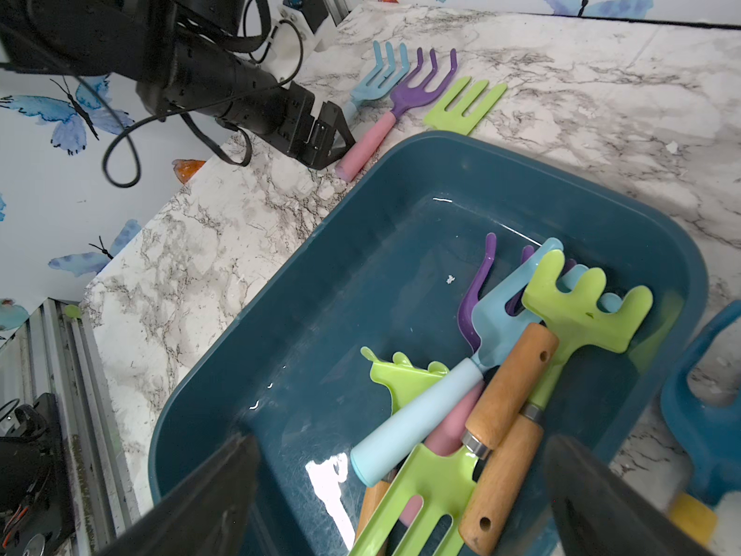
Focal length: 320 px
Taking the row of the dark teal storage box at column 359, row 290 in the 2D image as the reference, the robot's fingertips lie below it.
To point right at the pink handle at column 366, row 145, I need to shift 3.5 centimeters left and 5.2 centimeters up.
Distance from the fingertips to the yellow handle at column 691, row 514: 18.6 centimeters.
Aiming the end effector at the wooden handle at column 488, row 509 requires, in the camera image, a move down.
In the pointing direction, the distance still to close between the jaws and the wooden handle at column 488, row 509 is 4.9 centimeters.
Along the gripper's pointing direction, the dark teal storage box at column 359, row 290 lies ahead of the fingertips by 21.2 centimeters.
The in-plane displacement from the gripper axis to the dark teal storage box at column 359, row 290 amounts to 3.4 centimeters left and 6.0 centimeters down.
